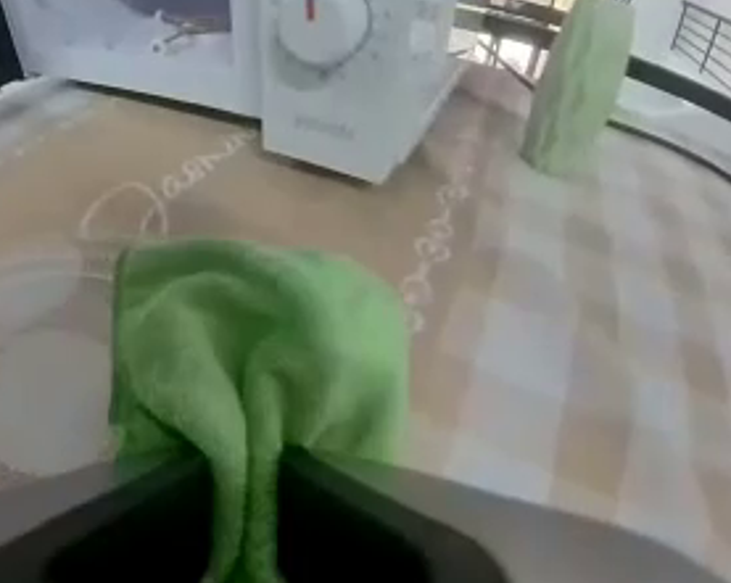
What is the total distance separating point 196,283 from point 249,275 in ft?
0.056

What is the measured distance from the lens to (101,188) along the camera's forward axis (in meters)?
0.210

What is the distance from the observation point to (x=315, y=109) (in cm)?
20.1

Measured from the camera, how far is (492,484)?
0.138m

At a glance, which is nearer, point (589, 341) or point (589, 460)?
point (589, 460)

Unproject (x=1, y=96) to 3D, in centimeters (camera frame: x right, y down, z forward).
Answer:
(-38.7, -21.7, 28.5)

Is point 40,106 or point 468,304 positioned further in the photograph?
point 40,106

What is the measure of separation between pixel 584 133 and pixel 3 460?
0.369m

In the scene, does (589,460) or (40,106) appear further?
(40,106)

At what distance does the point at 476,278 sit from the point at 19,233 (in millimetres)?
256

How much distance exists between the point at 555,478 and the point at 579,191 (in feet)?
0.701

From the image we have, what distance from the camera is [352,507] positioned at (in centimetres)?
8.2

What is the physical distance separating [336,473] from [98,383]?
0.330ft

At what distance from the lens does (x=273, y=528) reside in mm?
102

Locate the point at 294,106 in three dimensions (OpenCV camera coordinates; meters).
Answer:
(-0.035, -0.102, 0.204)

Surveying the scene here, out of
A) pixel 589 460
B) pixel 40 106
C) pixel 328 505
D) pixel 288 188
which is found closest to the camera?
pixel 328 505

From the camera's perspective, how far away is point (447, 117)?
33.5 centimetres

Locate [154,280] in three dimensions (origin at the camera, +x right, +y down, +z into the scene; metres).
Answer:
(-0.069, -0.003, 0.119)

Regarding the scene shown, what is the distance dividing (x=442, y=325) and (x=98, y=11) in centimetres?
51.2

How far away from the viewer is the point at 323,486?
89 mm

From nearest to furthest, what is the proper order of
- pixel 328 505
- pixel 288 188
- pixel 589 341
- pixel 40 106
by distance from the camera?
1. pixel 328 505
2. pixel 589 341
3. pixel 288 188
4. pixel 40 106

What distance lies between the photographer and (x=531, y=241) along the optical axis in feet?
0.769

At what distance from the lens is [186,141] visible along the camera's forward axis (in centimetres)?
26.0
